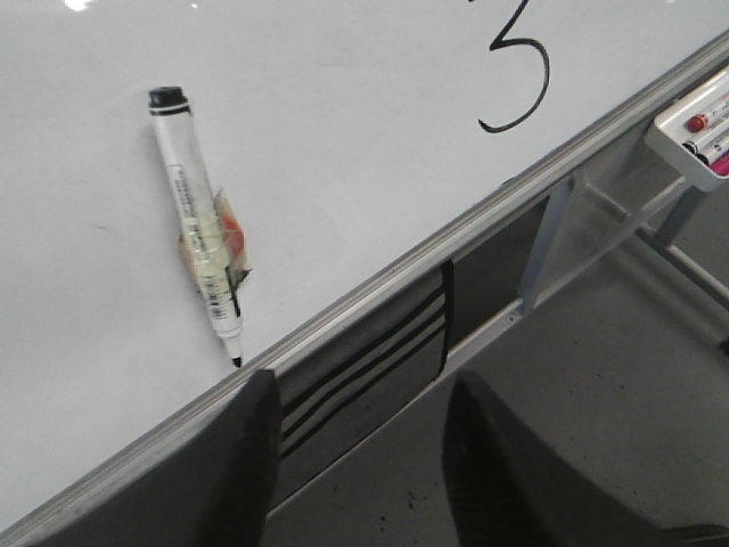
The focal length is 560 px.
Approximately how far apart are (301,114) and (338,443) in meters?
0.425

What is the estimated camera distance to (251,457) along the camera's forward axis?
0.281ft

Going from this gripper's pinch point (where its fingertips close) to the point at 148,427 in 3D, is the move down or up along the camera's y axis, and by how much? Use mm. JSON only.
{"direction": "down", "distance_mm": 58}

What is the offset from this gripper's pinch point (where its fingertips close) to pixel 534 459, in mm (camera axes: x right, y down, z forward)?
(25, -3, -35)

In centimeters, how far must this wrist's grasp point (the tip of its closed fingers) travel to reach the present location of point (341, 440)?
50.6

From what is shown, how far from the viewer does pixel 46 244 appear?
23.9 cm

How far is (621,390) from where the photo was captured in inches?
43.04

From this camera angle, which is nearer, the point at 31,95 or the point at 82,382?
the point at 31,95

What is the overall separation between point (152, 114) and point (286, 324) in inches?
5.22

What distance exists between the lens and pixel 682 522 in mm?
966

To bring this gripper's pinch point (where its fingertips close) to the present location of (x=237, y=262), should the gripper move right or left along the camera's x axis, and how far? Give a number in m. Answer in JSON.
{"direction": "left", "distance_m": 0.060}

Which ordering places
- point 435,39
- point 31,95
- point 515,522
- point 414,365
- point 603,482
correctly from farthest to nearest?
point 603,482 → point 414,365 → point 435,39 → point 31,95 → point 515,522

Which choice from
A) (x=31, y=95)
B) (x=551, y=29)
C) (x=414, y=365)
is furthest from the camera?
(x=414, y=365)

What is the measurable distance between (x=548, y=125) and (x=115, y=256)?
0.834 ft

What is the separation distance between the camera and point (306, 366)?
0.417m

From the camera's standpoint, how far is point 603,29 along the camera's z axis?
0.337 m

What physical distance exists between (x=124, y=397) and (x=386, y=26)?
222 mm

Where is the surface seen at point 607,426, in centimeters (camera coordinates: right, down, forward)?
(45.4, 33.0, 106.0)

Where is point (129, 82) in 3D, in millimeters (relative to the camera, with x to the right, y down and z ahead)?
(-97, -69, 232)

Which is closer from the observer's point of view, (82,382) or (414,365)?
(82,382)

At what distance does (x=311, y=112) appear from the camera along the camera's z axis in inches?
10.73

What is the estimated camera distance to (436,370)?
64.5cm

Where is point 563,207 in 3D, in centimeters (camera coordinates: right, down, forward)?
(18.5, -4.0, 52.7)

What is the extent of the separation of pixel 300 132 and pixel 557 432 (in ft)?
3.173

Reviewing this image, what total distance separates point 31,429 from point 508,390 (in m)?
0.971

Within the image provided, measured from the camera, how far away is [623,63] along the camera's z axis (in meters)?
0.354

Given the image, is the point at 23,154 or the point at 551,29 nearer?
the point at 23,154
